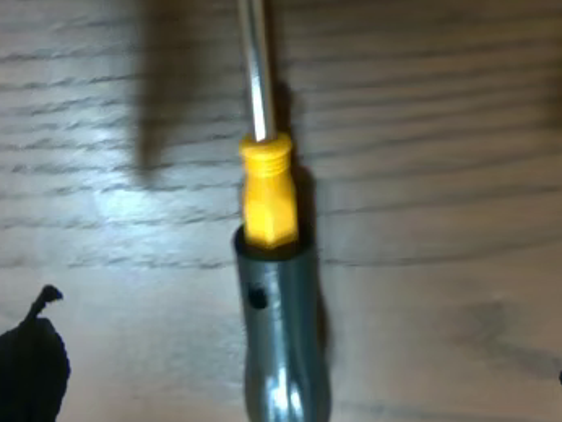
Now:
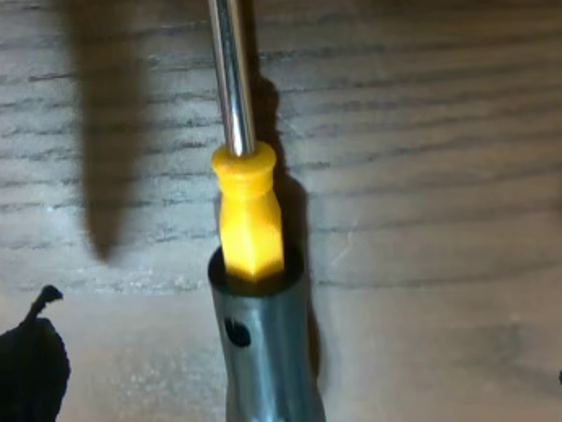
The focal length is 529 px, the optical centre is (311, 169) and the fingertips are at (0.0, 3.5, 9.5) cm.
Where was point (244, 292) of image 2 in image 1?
[263, 257]
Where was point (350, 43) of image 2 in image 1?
[352, 51]
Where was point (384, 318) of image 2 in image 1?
[383, 295]
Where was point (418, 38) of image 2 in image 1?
[406, 47]
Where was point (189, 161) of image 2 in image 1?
[218, 150]
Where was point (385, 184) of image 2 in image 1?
[382, 171]
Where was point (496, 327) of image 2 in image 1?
[481, 304]
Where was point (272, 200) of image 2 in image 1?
[288, 179]
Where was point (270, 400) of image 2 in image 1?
[284, 360]
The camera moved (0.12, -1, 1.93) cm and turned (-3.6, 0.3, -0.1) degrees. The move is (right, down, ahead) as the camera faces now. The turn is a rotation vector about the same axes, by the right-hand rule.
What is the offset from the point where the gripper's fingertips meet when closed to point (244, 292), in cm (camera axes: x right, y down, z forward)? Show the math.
Match in image 1: (263, 257)
Lens distortion: small
Corrected for the turn = (263, 257) rotated by (3.6, -0.3, 0.1) degrees = (260, 223)
Parallax in y = 223 − 292 = -69 px
Pixels from centre = 223 − 169 = 54 px
Depth = (focal length × move down − pixels from centre × move ahead) / parallax = (529 × (-1) − 54 × 1.93) / (-69) = (-529 − 104.22) / (-69) = -633.22 / (-69) = 9.2 cm
Right of the camera = (x − centre x) × depth / focal length = (244 − 311) × 9.2 / 529 = -1.2 cm
Down from the camera = (y − centre y) × depth / focal length = (292 − 169) × 9.2 / 529 = 2.1 cm
Offset = (right, down, depth) − fingertips = (-1.2, 2.1, 9.2) − (0.0, 3.5, 9.5) = (-1.2, -1.4, -0.3) cm
Is that point where the fingertips would close? maybe
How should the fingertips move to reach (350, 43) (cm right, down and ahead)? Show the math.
Match in image 1: (352, 51)
Lens distortion: small
Corrected for the turn = (352, 51) rotated by (3.6, -0.3, 0.1) degrees = (350, 16)
Parallax in y = 16 − 43 = -27 px
Pixels from centre = 16 − 169 = -153 px
Depth = (focal length × move down − pixels from centre × move ahead) / parallax = (529 × (-1) − (-153) × 1.93) / (-27) = (-529 − (-295.29)) / (-27) = -233.71 / (-27) = 8.7 cm
Right of the camera = (x − centre x) × depth / focal length = (350 − 311) × 8.7 / 529 = 0.6 cm
Down from the camera = (y − centre y) × depth / focal length = (43 − 169) × 8.7 / 529 = -2.1 cm
Offset = (right, down, depth) − fingertips = (0.6, -2.1, 8.7) − (0.0, 3.5, 9.5) = (0.6, -5.6, -0.8) cm
Is that point where the fingertips would close? no
